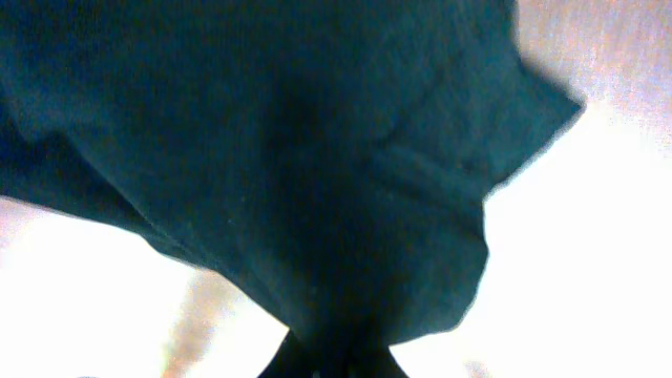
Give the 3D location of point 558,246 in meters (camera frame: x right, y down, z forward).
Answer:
(0.189, 0.049, 0.284)

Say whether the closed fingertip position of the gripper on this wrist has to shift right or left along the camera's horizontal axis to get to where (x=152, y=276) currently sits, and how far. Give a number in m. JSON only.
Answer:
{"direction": "left", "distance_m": 0.192}

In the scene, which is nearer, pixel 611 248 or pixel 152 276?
pixel 611 248

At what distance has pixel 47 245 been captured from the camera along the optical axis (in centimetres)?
36.5

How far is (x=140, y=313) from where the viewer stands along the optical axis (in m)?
0.39

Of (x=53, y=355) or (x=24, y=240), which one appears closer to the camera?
(x=24, y=240)

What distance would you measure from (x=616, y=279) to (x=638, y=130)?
0.427ft

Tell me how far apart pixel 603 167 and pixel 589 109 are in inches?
1.86

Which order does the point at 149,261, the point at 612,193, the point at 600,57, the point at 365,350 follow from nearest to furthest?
the point at 365,350 → the point at 600,57 → the point at 612,193 → the point at 149,261

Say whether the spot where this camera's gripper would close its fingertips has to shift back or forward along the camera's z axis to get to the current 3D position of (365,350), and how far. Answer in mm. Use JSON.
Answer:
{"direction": "back", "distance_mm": 32}

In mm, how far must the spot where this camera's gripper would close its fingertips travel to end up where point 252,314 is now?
298

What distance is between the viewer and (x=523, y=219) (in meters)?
0.28

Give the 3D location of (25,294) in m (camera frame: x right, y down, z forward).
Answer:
(-0.365, 0.127, 0.401)

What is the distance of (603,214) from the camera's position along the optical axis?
0.27 metres

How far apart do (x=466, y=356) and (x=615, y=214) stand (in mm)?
190

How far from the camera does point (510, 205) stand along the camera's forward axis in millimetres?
275

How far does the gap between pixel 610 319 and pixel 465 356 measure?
0.435 ft

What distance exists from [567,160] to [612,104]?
0.05m

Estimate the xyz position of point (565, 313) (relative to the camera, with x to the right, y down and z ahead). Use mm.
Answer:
(212, 115, 308)

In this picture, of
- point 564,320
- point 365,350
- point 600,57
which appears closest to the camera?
point 365,350

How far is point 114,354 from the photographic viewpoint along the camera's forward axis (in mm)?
421

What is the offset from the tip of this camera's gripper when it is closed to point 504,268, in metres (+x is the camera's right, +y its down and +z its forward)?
(0.151, 0.036, 0.203)

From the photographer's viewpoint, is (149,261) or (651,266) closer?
(651,266)

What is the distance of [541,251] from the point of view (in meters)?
0.29

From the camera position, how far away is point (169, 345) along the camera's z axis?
0.40 metres

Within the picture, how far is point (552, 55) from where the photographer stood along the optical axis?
23.2 centimetres

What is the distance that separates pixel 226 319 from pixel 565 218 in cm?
34.1
